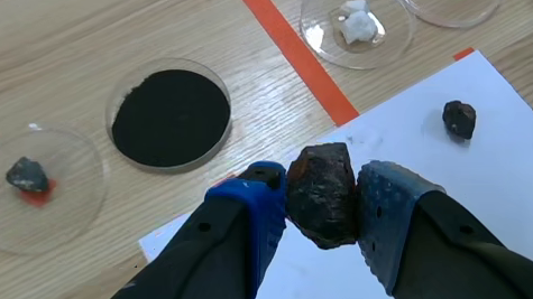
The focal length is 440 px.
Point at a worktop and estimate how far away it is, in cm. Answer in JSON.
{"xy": [45, 11], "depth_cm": 35.2}
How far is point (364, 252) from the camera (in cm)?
14.3
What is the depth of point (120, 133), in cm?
31.2
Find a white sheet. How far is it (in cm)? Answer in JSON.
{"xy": [506, 166], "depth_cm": 31.7}
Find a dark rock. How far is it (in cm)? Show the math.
Position in the image: (322, 189)
Edges: (318, 144), (322, 248)
Size in the image = √((322 − 318)² + (248 − 144)²) = 104 px
True size ≈ 3.4 cm
Distance = focal length × true size ÷ size in the image = 440 × 3.4 ÷ 104 = 14.4 cm
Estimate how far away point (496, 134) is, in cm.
32.6
